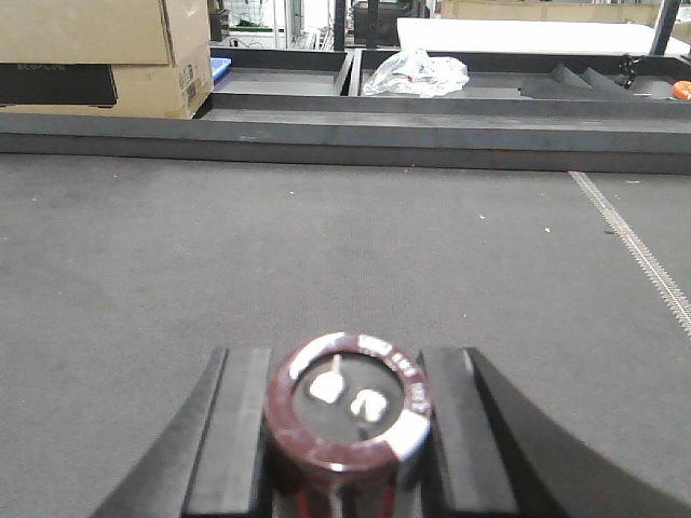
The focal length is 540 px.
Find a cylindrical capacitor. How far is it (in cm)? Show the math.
Pixel: (349, 407)
Edge pixels: (267, 425), (429, 425)
Size in the image = 429 - 267 = 162 px
Real size: about 2.6 cm
Distance from the camera = focal length * real size / size in the image = 540 * 2.6 / 162 = 8.7 cm
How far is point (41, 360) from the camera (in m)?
0.592
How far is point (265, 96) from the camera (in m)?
1.184
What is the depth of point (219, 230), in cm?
82.3
